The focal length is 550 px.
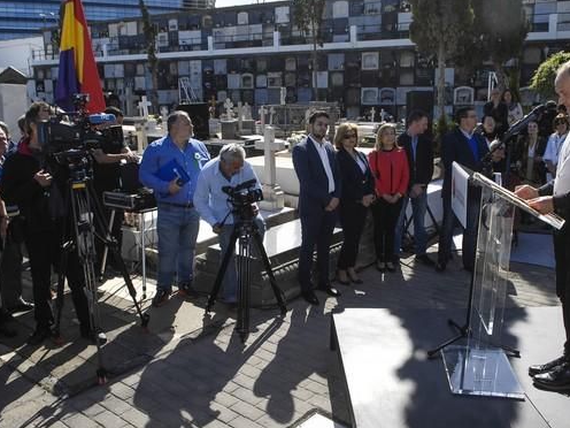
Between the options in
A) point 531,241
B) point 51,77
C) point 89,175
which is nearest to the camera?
point 89,175

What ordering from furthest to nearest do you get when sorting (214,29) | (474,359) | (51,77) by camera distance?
(51,77) > (214,29) > (474,359)

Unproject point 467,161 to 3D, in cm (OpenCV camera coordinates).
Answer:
(205, -59, 610)

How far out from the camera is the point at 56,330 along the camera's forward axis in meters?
4.74

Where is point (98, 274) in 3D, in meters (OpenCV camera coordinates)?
(-2.05, 0.66, 6.21)

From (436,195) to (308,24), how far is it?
101 feet

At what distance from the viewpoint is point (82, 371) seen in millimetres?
4259

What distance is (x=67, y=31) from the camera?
7.49m

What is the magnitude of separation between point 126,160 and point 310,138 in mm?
1971

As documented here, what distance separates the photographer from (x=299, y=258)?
572cm

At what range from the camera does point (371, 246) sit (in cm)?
695

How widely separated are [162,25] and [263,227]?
152ft

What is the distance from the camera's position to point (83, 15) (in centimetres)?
726

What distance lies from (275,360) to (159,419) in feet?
3.53

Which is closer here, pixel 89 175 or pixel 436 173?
pixel 89 175

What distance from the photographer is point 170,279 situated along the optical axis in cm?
556

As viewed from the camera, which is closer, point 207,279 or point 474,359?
point 474,359

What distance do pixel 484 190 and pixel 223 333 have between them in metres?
2.64

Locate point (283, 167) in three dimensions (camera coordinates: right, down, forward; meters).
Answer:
(-0.03, -0.89, 10.61)

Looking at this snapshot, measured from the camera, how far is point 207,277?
5.98 m

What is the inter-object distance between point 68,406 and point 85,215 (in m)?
1.44

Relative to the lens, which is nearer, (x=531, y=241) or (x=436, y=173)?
(x=531, y=241)

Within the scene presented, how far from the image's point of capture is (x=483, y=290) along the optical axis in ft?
10.9
